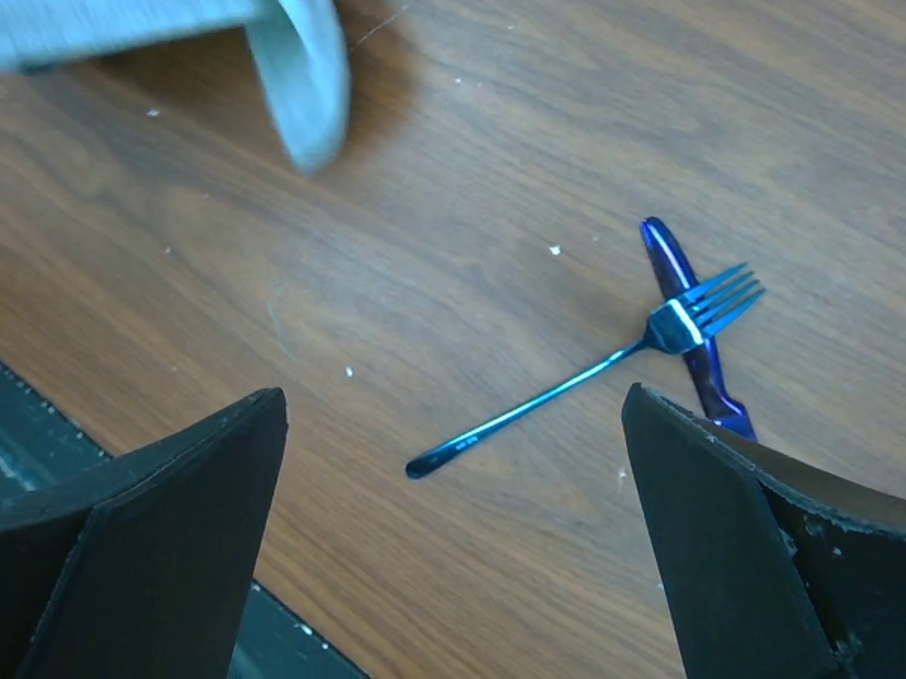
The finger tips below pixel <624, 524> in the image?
no
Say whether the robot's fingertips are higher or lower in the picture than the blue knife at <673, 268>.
lower
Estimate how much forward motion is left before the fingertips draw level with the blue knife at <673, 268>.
12 centimetres
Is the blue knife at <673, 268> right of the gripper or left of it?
right
